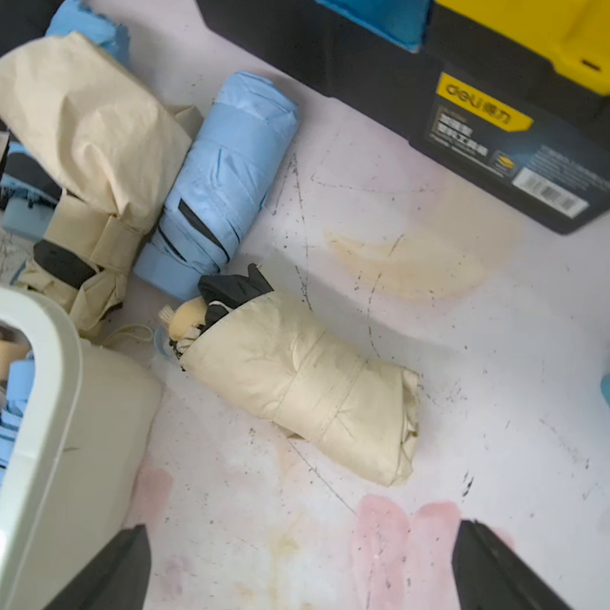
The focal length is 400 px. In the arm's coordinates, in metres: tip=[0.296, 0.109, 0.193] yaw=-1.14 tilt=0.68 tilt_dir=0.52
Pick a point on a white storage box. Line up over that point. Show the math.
White storage box: pixel (23, 559)
Where the gripper would land: (318, 462)
Offset right in the picture ≈ -0.106 m
Offset up in the picture ≈ -0.020 m
Picture right, in the arm's axes = (cos(yaw), sin(yaw)) = (cos(-1.14), sin(-1.14)) = (0.418, -0.909)
Picture up, in the arm's axes = (-sin(yaw), cos(yaw)) = (0.909, 0.418)
Move = offset right × picture right + offset up × picture up = -0.106 × (0.418, -0.909) + (-0.020) × (0.909, 0.418) = (-0.062, 0.088) m
New position = tip + move = (0.296, 0.109) + (-0.062, 0.088) = (0.234, 0.197) m
Length of the move = √((-0.062)² + 0.088²) = 0.108 m
Lined up before moving (within 0.02 m)? 0.108 ≥ 0.02, so no
